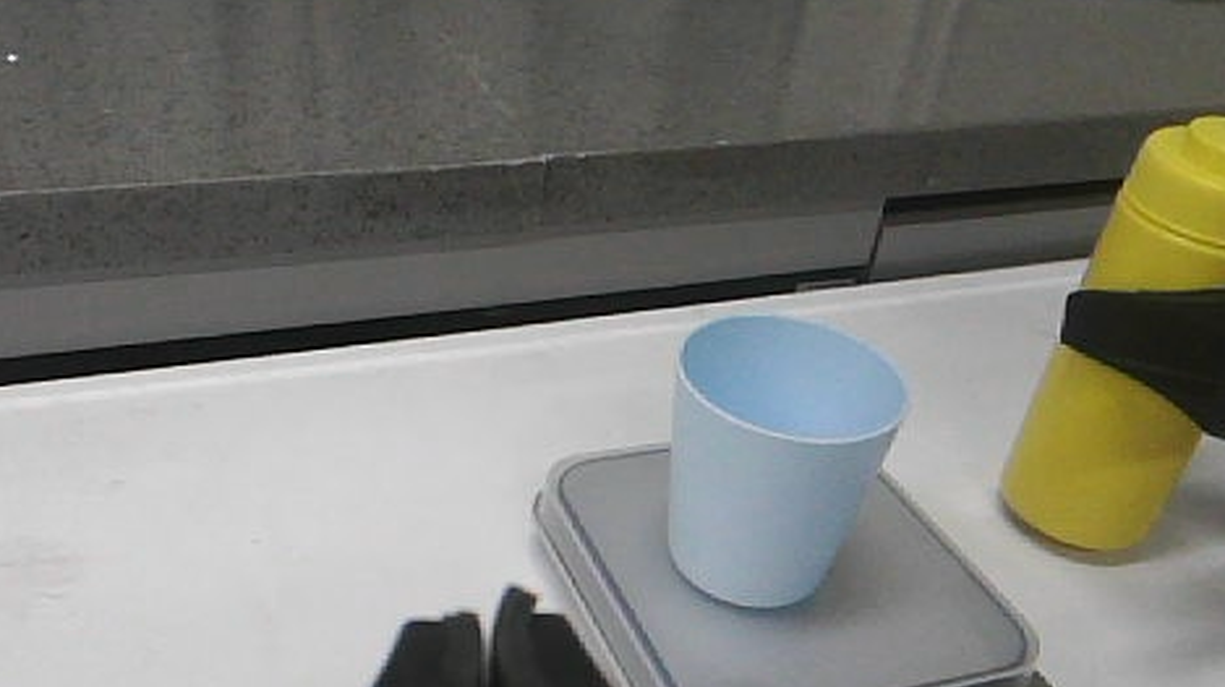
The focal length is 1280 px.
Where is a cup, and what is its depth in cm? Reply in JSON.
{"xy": [784, 403], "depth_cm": 45.3}
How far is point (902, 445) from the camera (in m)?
0.603
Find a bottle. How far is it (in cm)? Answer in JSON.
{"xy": [1215, 207], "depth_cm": 43.7}
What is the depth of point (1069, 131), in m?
0.712
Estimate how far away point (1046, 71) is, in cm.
77.0
